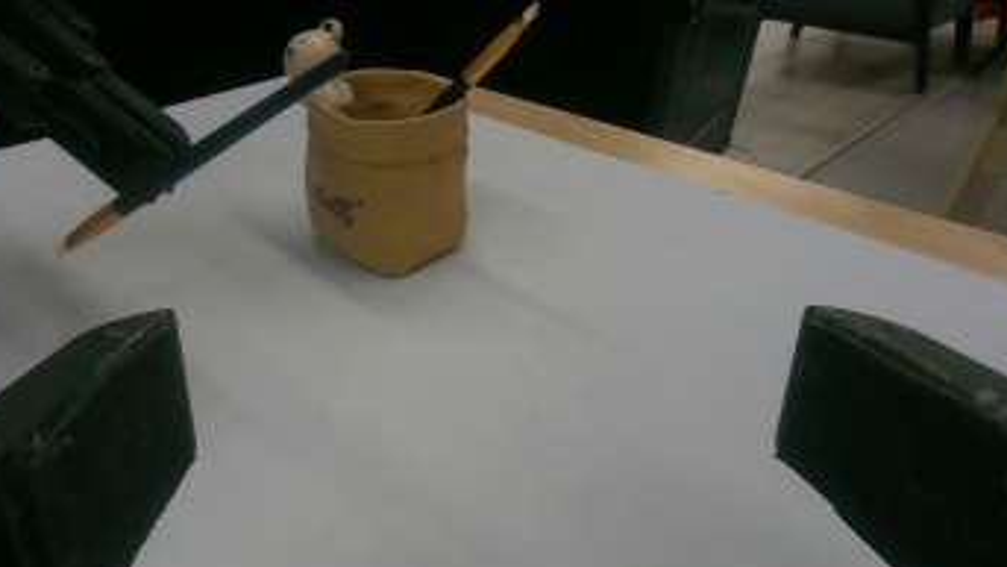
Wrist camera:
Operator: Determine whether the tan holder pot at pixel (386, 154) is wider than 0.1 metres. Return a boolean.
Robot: false
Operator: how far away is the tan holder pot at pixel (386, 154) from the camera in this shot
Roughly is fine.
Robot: Estimated at 11 inches.
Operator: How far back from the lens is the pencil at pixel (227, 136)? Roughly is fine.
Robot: It's about 8 inches away.
